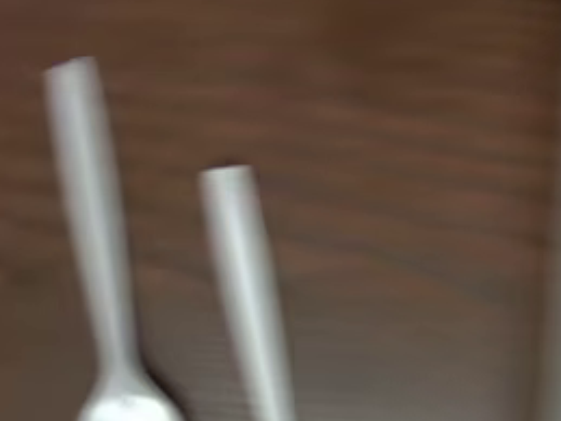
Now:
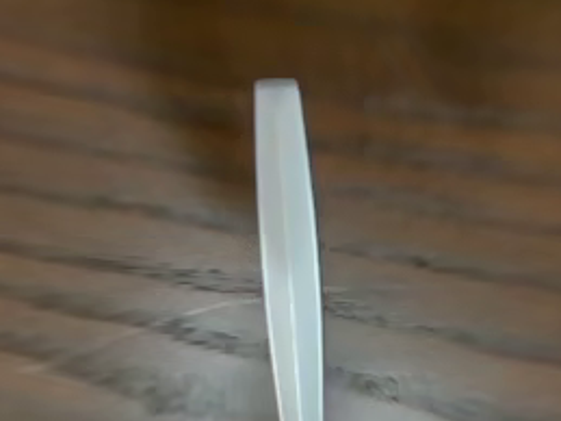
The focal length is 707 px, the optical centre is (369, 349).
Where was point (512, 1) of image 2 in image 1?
[196, 13]
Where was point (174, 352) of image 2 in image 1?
[27, 240]
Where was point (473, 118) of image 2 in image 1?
[187, 81]
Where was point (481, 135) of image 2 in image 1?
[194, 91]
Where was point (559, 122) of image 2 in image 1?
[239, 80]
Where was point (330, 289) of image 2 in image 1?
[117, 193]
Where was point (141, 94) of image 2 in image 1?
out of view
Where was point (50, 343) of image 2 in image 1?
out of view
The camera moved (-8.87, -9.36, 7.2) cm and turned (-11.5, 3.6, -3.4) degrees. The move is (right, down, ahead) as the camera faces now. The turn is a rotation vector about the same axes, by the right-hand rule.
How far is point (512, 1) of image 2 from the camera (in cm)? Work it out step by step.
Same point in image 1: (196, 13)
Lens distortion: small
With the camera's turn undone = (196, 13) rotated by (11.5, -3.6, 3.4) degrees = (150, -204)
Parallax in x = 150 - 512 = -362 px
Pixels from centre = 150 - 369 = -219 px
Depth = (focal length * move right - pixels from centre * move ahead) / parallax = (707 * (-8.87) - (-219) * 7.2) / (-362) = (-6271.09 - (-1576.8)) / (-362) = -4694.29 / (-362) = 13.0 cm
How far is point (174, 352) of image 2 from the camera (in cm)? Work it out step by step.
Same point in image 1: (27, 240)
Lens distortion: small
With the camera's turn undone = (27, 240) rotated by (11.5, -3.6, 3.4) degrees = (-39, 57)
Parallax in y = 57 - 352 = -295 px
Pixels from centre = 57 - 349 = -292 px
Depth = (focal length * move down - pixels from centre * move ahead) / parallax = (707 * (-9.36) - (-292) * 7.2) / (-295) = (-6617.52 - (-2102.4)) / (-295) = -4515.12 / (-295) = 15.3 cm
